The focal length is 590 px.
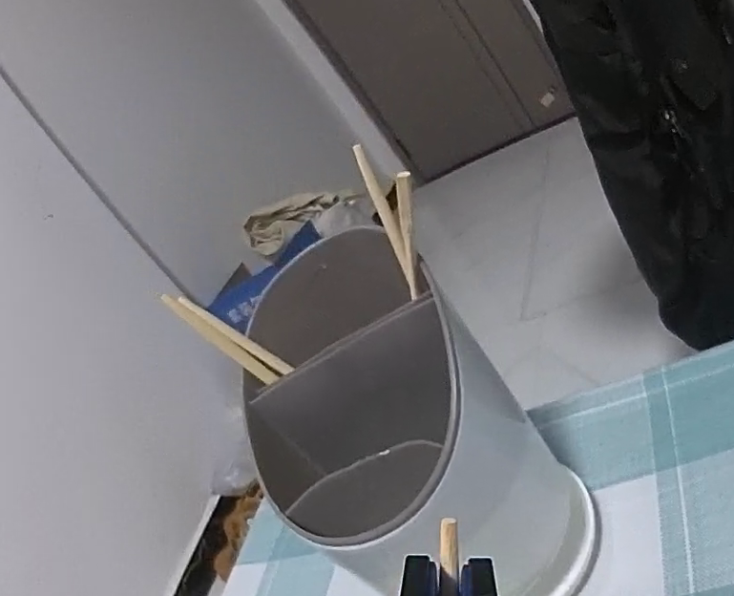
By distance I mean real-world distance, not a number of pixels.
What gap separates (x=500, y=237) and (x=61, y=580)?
57.10 inches

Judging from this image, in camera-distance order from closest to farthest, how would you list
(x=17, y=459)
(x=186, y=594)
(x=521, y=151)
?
(x=17, y=459) → (x=186, y=594) → (x=521, y=151)

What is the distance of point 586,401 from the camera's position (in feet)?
1.099

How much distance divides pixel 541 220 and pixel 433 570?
5.385 ft

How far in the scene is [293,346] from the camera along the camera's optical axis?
28.4 centimetres

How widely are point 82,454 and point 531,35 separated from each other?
2159 mm

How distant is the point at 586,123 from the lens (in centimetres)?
40.1

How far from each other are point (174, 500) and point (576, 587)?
119.8 cm

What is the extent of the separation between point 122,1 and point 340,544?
6.734ft

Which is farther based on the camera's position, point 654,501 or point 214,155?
point 214,155

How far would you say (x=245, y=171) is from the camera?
6.306ft

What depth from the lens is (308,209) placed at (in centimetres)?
166.3

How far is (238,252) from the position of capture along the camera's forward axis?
175.0 centimetres

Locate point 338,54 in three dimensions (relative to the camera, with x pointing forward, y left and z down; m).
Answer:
(2.495, 0.155, -1.097)

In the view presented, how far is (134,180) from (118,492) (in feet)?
2.701

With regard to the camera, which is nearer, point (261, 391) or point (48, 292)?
point (261, 391)

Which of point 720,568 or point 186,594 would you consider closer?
point 720,568

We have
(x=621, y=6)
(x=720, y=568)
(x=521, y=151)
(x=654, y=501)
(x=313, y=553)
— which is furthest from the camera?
(x=521, y=151)

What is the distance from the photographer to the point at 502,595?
0.220 m

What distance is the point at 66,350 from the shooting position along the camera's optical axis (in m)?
1.188

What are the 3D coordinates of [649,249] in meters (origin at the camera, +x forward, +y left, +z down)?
(0.439, -0.225, -0.047)

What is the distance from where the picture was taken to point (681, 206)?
39.2 centimetres

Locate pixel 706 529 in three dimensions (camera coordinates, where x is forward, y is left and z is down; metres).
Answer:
(0.215, -0.151, 0.098)
